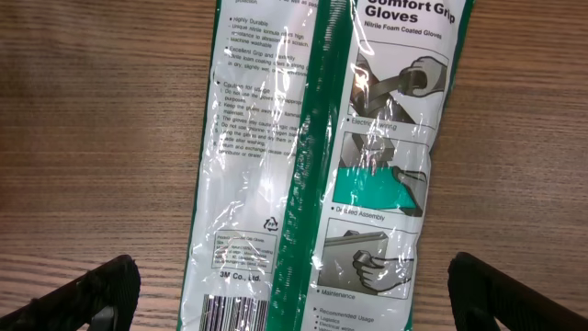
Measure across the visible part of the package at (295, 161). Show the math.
Real span ≈ 12.3 cm
Edges: (201, 150), (428, 177)
Span in the image = √((428 − 201)² + (177 − 150)²) = 229 px
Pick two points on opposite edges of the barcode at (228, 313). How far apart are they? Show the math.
Real span ≈ 3.6 cm
Edges: (202, 312), (266, 316)
Span in the image = √((266 − 202)² + (316 − 312)²) = 64 px
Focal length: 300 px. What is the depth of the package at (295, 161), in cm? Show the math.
Depth = focal length × real span / span in the image = 300 × 12.3 / 229 = 16.1 cm
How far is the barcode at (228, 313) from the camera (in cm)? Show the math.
Depth = focal length × real span / span in the image = 300 × 3.6 / 64 = 16.9 cm
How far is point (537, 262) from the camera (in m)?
0.180
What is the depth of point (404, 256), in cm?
16.1
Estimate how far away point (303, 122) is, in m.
0.159
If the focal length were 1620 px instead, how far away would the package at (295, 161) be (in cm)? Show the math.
Depth = focal length × real span / span in the image = 1620 × 12.3 / 229 = 87.0 cm
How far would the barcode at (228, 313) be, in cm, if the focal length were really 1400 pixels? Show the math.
Depth = focal length × real span / span in the image = 1400 × 3.6 / 64 = 78.8 cm
